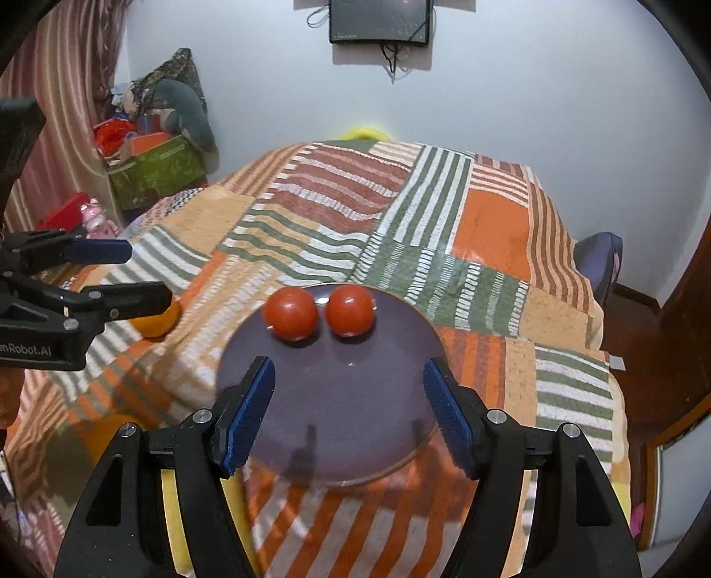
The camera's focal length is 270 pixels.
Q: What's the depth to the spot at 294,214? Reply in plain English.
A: Approximately 378 millimeters.
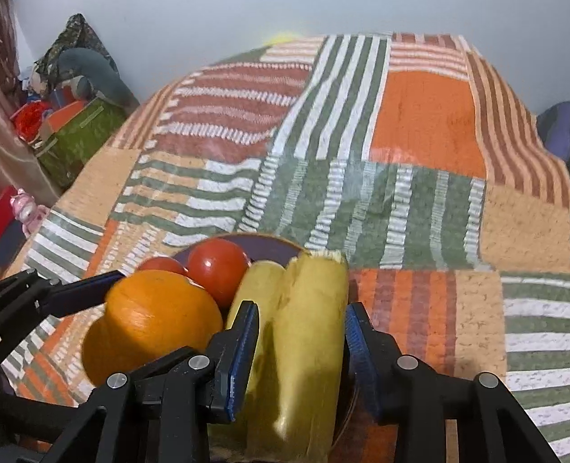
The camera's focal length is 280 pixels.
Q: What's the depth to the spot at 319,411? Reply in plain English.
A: Approximately 94 millimeters.
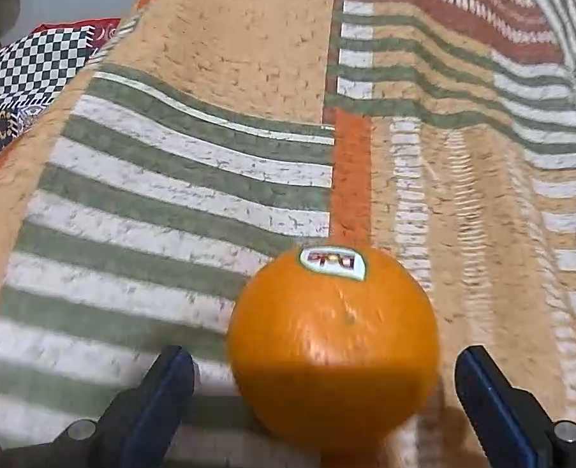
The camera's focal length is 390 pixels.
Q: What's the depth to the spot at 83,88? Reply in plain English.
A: Approximately 147 millimeters.
